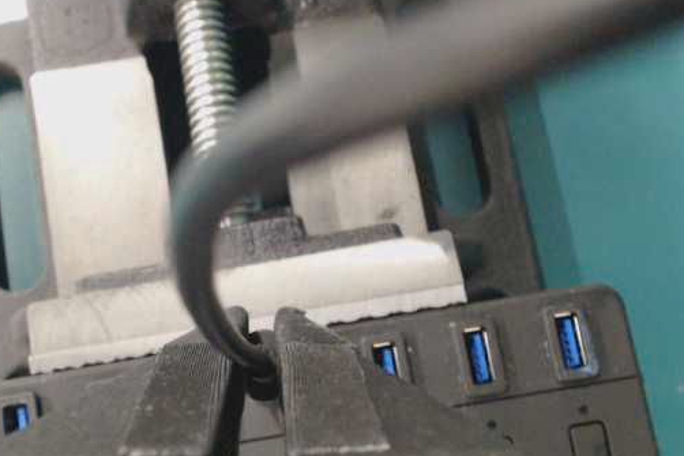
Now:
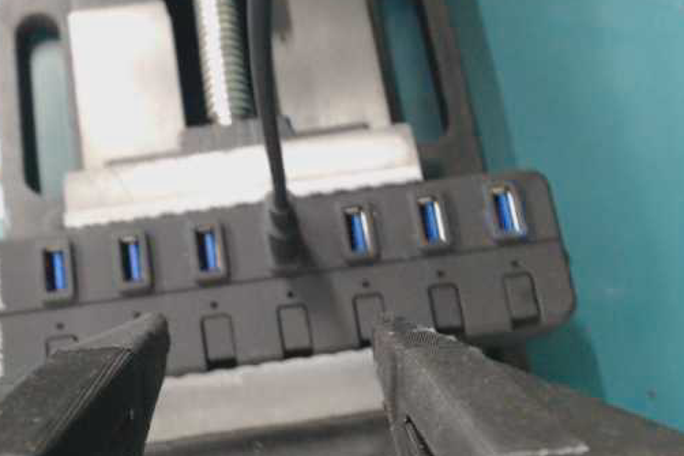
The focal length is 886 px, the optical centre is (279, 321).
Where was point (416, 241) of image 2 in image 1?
[461, 384]
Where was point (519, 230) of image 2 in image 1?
[589, 368]
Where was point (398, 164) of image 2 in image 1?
[437, 282]
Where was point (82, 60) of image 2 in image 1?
[47, 134]
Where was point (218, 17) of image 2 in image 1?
[211, 86]
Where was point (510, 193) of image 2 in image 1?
[576, 320]
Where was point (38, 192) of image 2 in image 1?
[5, 287]
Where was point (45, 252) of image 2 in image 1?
[6, 408]
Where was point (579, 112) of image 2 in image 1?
[644, 169]
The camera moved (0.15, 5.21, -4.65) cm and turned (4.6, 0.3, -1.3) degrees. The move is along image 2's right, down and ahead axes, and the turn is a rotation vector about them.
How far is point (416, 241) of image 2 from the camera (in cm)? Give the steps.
Same point in image 1: (461, 384)
Lens distortion: small
With the camera's turn undone = (461, 384) rotated by (-4.6, -0.3, 1.3) degrees = (456, 460)
Disparity in y = 460 − 241 = 219 px
Pixels from centre = 460 − 321 = 139 px
Depth = (focal length × move down − pixels from centre × move ahead) ÷ disparity = (886 × 5.21 − 139 × (-4.65)) ÷ 219 = (4616.06 − (-646.35)) ÷ 219 = 5262.41 ÷ 219 = 24.0 cm
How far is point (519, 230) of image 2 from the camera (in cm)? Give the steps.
Same point in image 1: (589, 368)
Lens distortion: small
With the camera's turn undone = (589, 368) rotated by (-4.6, -0.3, 1.3) degrees = (584, 447)
Disparity in y = 447 − 230 = 217 px
Pixels from centre = 447 − 321 = 126 px
Depth = (focal length × move down − pixels from centre × move ahead) ÷ disparity = (886 × 5.21 − 126 × (-4.65)) ÷ 217 = (4616.06 − (-585.9)) ÷ 217 = 5201.96 ÷ 217 = 24.0 cm
